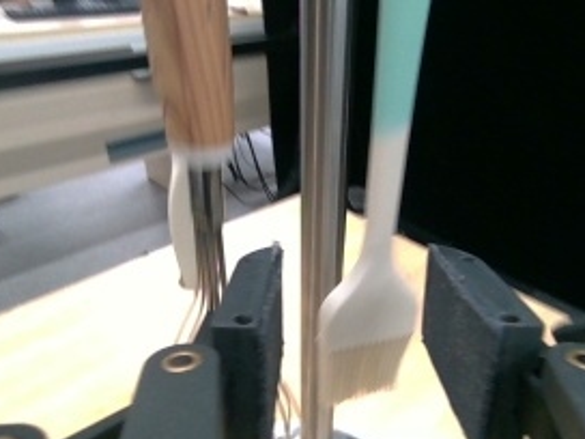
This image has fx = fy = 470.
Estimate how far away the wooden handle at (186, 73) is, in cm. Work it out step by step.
Real span ≈ 1.8 cm
Edge pixels: (153, 76), (230, 71)
Apparent span = √((230 − 153)² + (76 − 71)²) = 77 px
Distance from the camera = focal length × real span ÷ apparent span = 470 × 1.8 ÷ 77 = 11.0 cm
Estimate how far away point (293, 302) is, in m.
0.500
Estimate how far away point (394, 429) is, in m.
0.370
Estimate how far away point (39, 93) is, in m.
1.212
